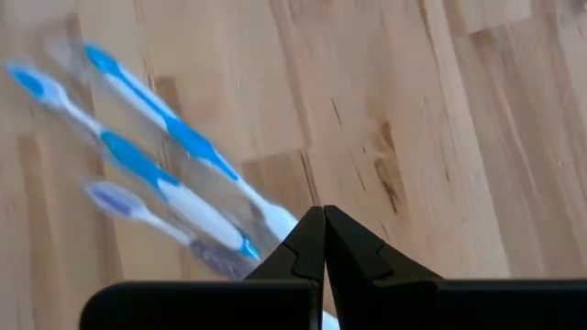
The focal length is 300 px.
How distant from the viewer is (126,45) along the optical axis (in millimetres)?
185

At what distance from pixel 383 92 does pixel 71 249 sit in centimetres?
21.1

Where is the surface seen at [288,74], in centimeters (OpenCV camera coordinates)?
(-0.6, -5.2, 17.1)

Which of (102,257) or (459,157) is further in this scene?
(102,257)

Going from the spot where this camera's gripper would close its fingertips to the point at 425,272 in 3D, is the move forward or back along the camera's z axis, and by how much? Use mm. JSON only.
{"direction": "back", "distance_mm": 50}

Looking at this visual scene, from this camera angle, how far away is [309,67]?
6.70 inches

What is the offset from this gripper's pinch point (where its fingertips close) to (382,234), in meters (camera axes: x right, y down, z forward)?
(0.035, 0.019, 0.051)

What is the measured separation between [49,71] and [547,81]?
11.58 inches

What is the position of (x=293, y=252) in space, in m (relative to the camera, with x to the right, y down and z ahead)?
(-0.001, 0.020, 0.068)

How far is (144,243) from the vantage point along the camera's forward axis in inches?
6.95

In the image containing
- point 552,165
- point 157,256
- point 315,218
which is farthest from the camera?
point 157,256

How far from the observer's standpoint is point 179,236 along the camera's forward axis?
6.85 inches

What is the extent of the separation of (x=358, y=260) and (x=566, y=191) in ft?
0.492

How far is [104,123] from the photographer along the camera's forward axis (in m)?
0.184

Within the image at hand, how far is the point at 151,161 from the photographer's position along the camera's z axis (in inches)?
6.96

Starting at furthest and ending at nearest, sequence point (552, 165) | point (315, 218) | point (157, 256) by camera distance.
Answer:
point (157, 256)
point (552, 165)
point (315, 218)

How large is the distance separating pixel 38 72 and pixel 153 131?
90mm

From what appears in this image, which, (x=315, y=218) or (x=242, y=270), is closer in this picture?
(x=315, y=218)

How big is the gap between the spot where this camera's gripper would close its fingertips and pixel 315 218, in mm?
19

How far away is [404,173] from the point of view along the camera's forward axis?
0.160m

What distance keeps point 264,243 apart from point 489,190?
124 millimetres

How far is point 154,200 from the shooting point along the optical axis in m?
0.177

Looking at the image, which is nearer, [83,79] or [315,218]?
[315,218]

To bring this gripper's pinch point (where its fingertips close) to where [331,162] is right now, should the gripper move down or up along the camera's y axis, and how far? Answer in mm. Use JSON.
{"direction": "up", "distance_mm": 20}

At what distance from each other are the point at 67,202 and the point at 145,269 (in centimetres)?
6.7

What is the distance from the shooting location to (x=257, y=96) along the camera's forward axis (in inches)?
6.81

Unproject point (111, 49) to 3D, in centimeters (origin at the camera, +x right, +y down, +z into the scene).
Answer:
(-11.9, -7.2, 18.6)
